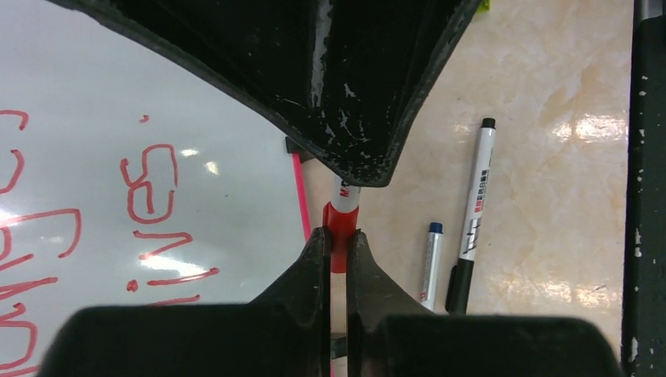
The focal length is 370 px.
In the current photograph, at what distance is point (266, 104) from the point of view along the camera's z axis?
3.35 inches

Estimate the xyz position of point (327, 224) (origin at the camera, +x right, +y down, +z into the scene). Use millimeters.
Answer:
(-2, 14, 139)

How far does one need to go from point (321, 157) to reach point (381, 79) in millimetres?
28

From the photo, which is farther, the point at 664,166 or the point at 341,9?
the point at 664,166

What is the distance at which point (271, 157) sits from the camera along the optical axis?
0.283 m

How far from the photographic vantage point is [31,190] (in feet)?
0.705

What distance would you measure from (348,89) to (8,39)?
0.262m

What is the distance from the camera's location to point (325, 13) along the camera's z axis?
0.065 m

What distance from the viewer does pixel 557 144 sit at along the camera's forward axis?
0.246 metres

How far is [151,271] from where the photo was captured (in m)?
0.230

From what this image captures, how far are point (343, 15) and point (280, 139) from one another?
226 millimetres

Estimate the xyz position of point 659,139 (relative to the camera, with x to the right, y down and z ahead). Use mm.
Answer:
(203, -30, 223)

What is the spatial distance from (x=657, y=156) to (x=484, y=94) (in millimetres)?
112

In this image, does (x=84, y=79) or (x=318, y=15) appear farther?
(x=84, y=79)

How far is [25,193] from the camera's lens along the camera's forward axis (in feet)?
0.699

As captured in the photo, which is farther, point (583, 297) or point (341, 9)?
point (583, 297)

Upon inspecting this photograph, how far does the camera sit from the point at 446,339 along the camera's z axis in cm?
3.2
